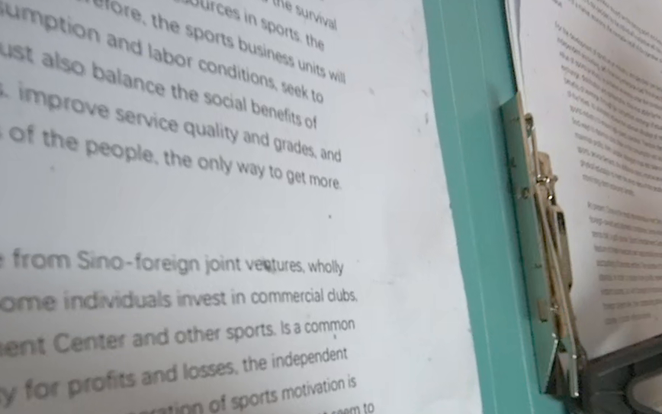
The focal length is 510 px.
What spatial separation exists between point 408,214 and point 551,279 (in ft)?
0.204

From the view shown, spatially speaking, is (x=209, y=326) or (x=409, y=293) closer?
(x=209, y=326)

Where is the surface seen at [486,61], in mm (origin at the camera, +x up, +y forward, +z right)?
(46, 187, 55)

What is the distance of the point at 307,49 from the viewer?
135 mm

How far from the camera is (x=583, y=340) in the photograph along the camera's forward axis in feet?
0.573

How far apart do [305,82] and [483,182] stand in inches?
2.73

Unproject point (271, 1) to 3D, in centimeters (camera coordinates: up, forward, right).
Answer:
(4.3, 13.3, -1.3)

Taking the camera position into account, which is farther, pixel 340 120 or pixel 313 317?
pixel 340 120

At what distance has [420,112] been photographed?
157 millimetres

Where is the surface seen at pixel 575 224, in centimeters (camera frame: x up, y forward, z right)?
(-0.7, 19.4, 9.5)

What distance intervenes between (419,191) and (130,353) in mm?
88

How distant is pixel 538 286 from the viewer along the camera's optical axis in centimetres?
16.6

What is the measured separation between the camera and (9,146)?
0.090 meters

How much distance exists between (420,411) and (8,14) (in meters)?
0.112

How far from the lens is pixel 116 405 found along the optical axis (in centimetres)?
8.6

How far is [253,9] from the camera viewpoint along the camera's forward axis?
129 mm

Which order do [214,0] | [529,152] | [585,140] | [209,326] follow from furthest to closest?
[585,140] → [529,152] → [214,0] → [209,326]

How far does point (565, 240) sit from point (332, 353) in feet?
0.353

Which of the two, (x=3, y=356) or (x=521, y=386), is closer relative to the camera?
(x=3, y=356)

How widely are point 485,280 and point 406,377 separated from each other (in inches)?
1.83

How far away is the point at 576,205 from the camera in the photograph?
0.200m

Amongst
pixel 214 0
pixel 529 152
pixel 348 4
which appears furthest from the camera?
pixel 529 152

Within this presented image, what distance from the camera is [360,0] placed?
0.153m
